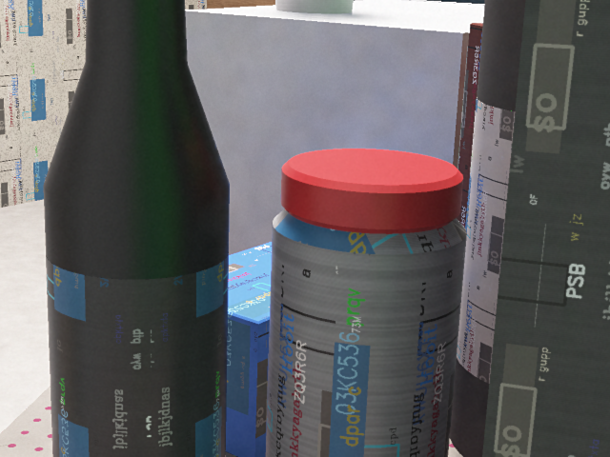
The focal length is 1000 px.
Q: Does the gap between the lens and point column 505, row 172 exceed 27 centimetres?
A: Yep
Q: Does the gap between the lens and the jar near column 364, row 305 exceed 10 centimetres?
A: Yep
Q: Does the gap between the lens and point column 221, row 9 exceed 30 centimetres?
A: Yep
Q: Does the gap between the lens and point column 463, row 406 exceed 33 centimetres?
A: Yep
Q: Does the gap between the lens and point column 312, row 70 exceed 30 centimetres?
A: Yep
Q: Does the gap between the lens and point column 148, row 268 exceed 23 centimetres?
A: Yep
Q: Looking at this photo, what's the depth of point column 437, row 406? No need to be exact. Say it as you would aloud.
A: Thirty-two centimetres
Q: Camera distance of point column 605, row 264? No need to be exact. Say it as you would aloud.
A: Twenty-four centimetres
